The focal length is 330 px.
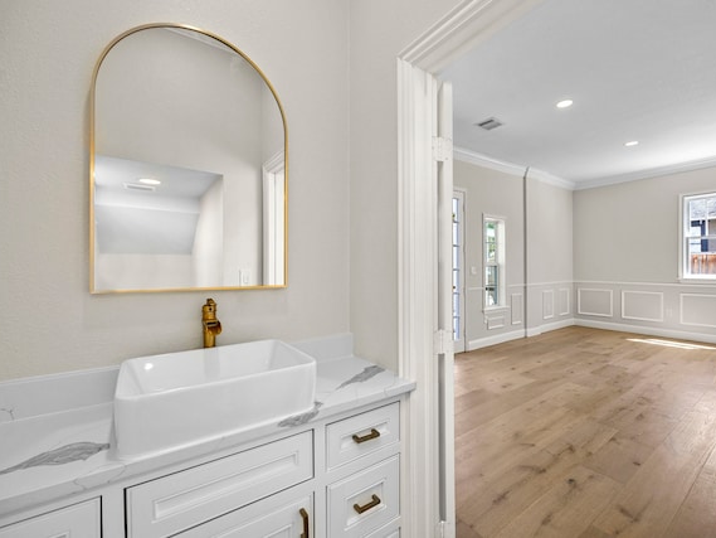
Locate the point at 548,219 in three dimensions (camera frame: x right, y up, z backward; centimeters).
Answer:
(356, 92, -596)

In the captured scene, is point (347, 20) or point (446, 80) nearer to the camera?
point (446, 80)

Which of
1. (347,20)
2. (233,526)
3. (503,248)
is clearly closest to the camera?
(233,526)

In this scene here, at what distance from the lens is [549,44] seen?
2329 millimetres

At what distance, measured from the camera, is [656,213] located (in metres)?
5.47

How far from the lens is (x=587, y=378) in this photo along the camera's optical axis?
355 centimetres

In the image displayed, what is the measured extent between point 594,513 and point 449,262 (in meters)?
1.56

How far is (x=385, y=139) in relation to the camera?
4.72ft

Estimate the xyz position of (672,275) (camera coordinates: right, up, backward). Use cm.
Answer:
(532, -10, -531)

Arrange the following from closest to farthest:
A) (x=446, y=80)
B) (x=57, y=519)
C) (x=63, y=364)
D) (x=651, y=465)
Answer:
(x=57, y=519)
(x=63, y=364)
(x=446, y=80)
(x=651, y=465)

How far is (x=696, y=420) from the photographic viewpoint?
257 centimetres

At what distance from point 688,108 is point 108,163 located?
4970mm

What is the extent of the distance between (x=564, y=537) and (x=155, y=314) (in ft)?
6.80

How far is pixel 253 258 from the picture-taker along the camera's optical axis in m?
1.47

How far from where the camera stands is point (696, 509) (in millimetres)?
1637

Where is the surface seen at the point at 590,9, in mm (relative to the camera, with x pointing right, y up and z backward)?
(1468, 1629, -2000)

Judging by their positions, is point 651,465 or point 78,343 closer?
point 78,343

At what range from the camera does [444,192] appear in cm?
136

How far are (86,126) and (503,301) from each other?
5272 mm

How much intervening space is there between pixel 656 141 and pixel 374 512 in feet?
18.2

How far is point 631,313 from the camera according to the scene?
581 cm

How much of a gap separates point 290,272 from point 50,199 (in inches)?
33.5
